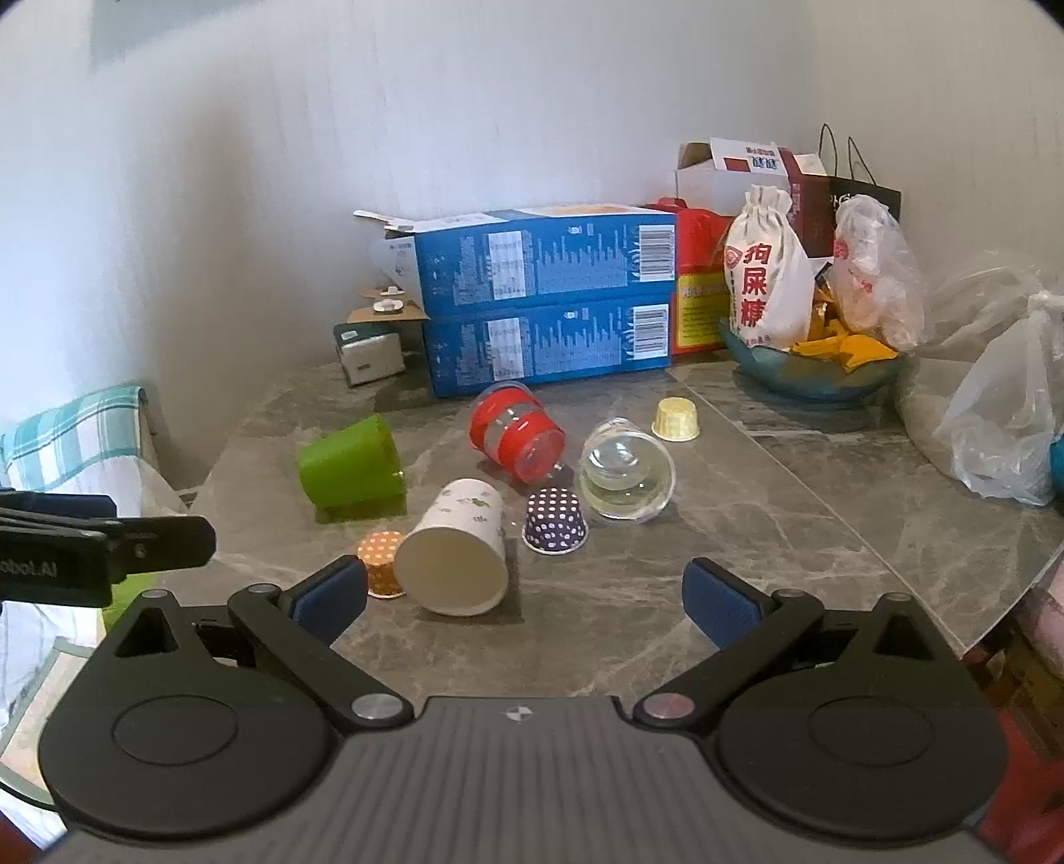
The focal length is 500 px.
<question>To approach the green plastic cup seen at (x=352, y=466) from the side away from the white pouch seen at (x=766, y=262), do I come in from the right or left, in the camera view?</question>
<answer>Left.</answer>
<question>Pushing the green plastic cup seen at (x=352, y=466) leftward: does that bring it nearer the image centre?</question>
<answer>No.</answer>
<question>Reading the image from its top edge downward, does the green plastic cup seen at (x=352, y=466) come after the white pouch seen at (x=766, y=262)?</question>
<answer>Yes.</answer>
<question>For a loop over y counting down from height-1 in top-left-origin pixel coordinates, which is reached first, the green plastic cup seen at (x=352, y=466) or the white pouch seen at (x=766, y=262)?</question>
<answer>The green plastic cup.</answer>
